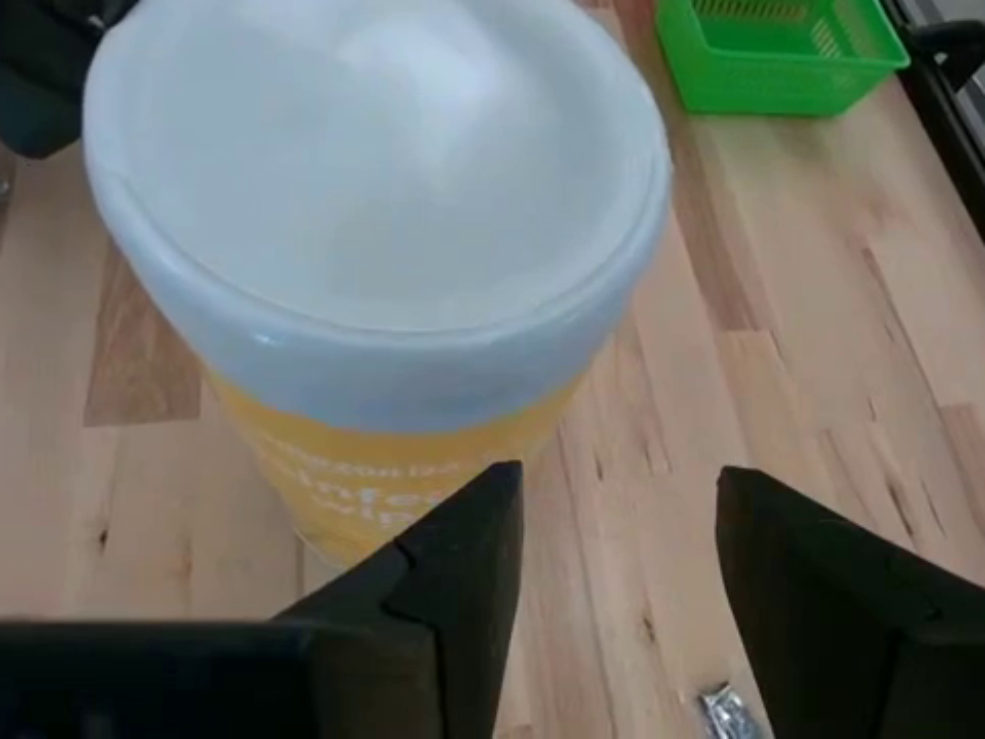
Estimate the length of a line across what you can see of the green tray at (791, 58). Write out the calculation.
Physical size ≈ 15.8 cm
Edge pixels: (667, 57), (908, 57)
Size in the image = 908 − 667 = 241 px
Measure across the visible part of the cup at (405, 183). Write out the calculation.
Physical size ≈ 10.3 cm
Edge pixels: (177, 328), (618, 49)
Size in the image = √((618 − 177)² + (328 − 49)²) = 522 px
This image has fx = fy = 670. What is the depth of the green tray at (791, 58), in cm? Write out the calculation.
Depth = focal length × physical size ÷ size in the image = 670 × 15.8 ÷ 241 = 43.9 cm
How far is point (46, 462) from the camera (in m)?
0.277
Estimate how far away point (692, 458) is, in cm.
34.1
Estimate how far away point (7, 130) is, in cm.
27.5
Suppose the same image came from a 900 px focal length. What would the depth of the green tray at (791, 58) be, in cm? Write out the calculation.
Depth = focal length × physical size ÷ size in the image = 900 × 15.8 ÷ 241 = 59.0 cm
